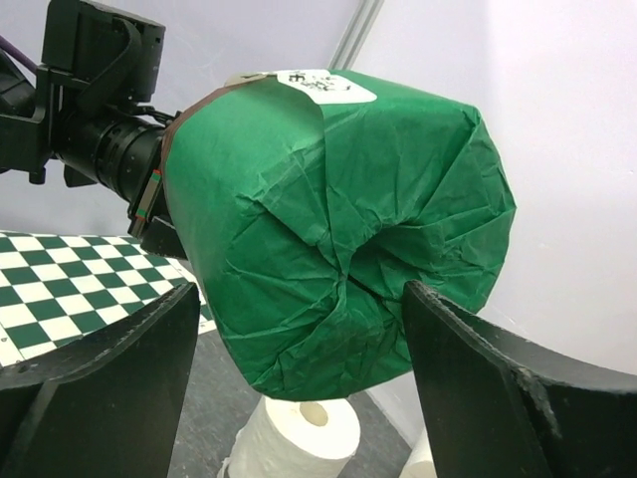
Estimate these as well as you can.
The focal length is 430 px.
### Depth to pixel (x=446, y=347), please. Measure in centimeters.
10.6 centimeters

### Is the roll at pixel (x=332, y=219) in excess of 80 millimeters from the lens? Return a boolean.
True

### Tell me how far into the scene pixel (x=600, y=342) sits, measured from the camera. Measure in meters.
0.521 meters

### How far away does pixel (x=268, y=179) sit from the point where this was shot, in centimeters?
11.3 centimeters

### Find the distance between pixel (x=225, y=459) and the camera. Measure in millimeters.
466 millimeters

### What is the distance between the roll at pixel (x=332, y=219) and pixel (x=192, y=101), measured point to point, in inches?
27.9 inches

